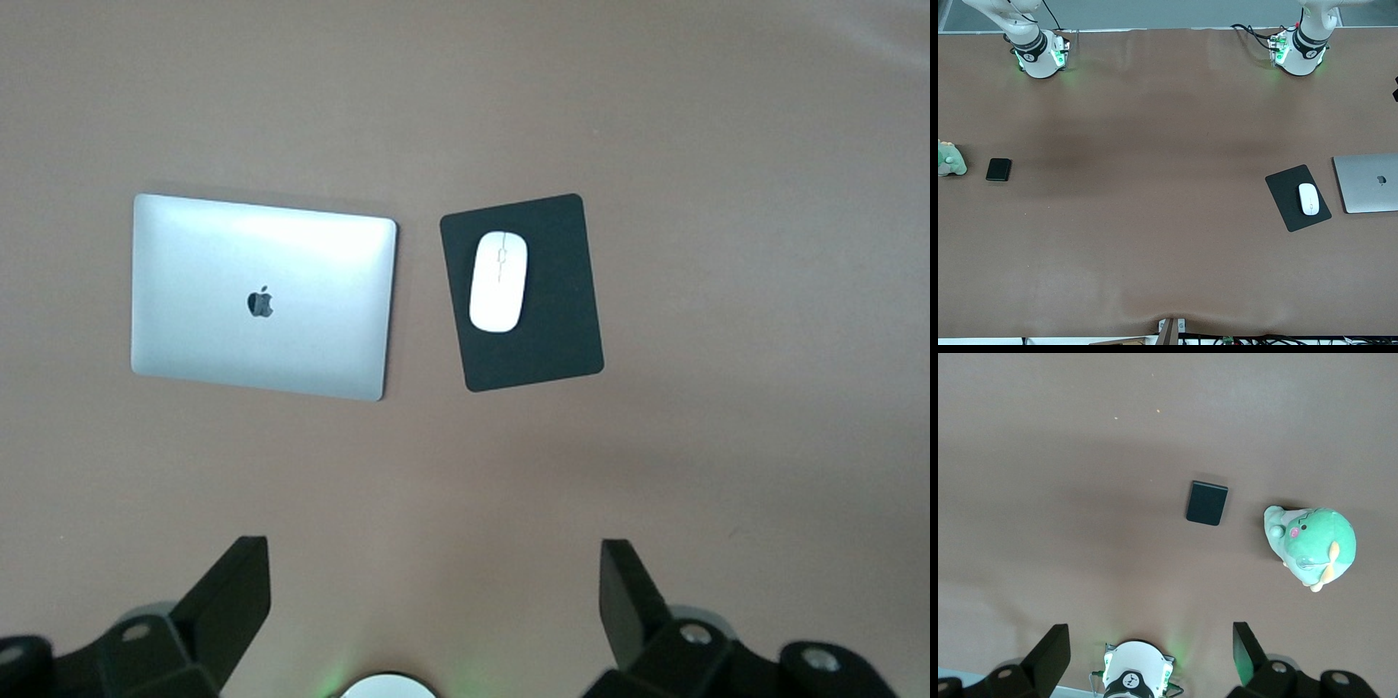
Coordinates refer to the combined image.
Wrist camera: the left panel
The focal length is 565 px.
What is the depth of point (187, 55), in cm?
62.7
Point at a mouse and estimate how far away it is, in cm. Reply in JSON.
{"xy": [497, 281], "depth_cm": 63.3}
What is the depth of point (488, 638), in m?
0.718
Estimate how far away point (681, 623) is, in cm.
11.0
